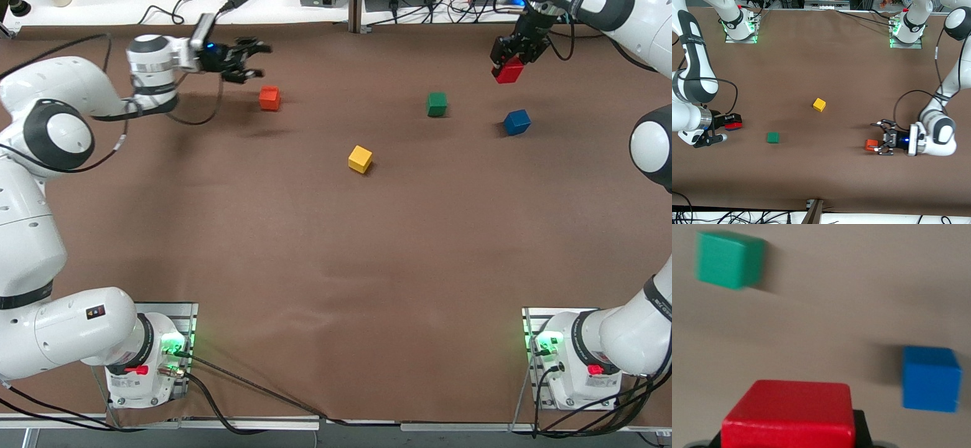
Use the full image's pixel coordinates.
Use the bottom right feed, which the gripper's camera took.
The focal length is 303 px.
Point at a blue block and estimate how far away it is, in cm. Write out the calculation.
Position in the image: (931, 378)
Edge pixels: (927, 410), (933, 347)
Span in the image = √((933 − 927)² + (410 − 347)²) = 63 px
Real span ≈ 6.5 cm
Depth = focal length × real span / span in the image = 303 × 6.5 / 63 = 31.3 cm
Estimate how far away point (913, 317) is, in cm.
32.1
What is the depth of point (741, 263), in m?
0.293
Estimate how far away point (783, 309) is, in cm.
35.2
